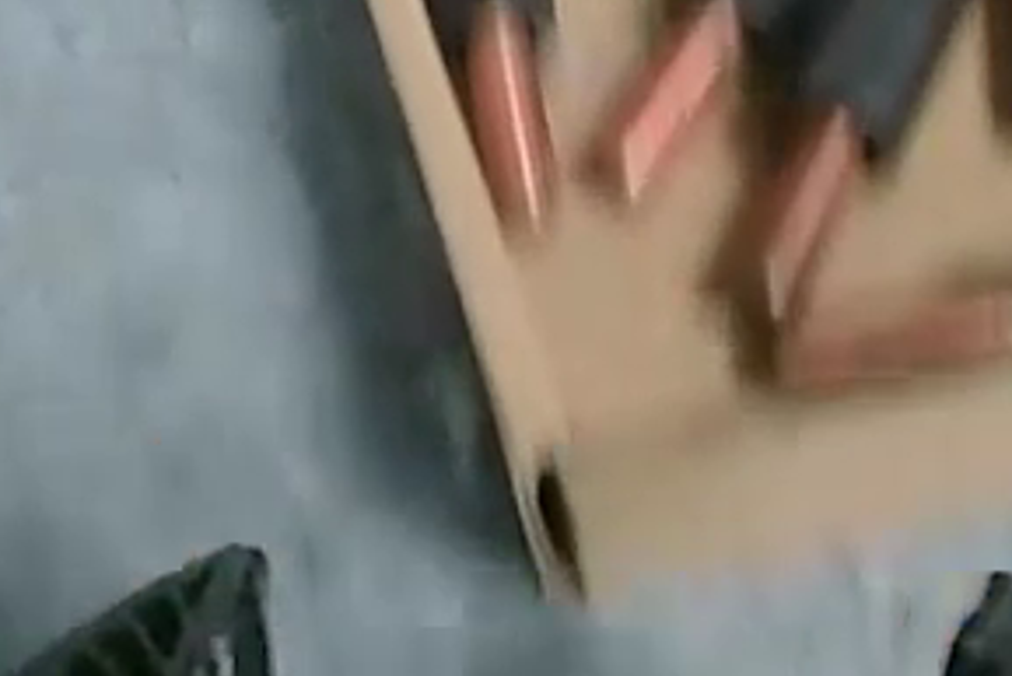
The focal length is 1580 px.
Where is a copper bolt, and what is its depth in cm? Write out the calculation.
Position in the image: (656, 113)
Edge pixels: (603, 184), (733, 15)
Apparent size = √((733 − 603)² + (184 − 15)²) = 213 px
Actual size ≈ 3.0 cm
Distance = focal length × actual size / apparent size = 1580 × 3.0 / 213 = 22.3 cm
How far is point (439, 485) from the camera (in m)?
0.194
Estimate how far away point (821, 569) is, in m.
0.180
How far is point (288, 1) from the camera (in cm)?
24.5
